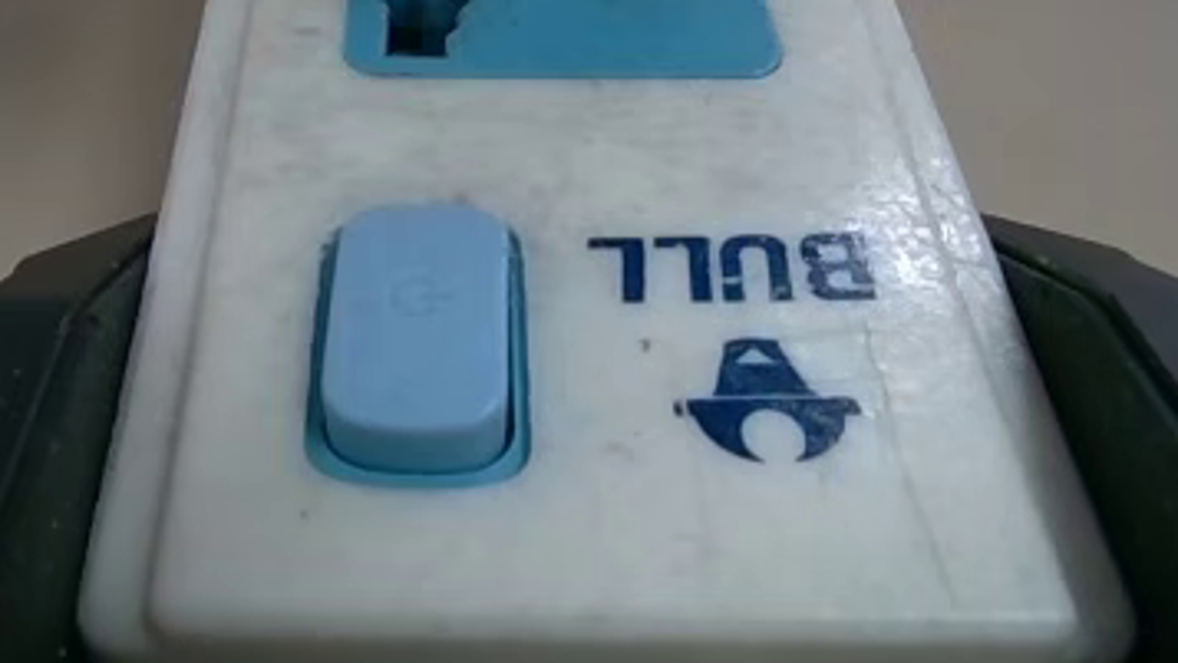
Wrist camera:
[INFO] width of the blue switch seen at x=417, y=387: 1.1 cm.
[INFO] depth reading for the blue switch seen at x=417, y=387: 7.3 cm.
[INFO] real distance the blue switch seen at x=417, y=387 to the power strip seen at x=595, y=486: 1.1 cm.
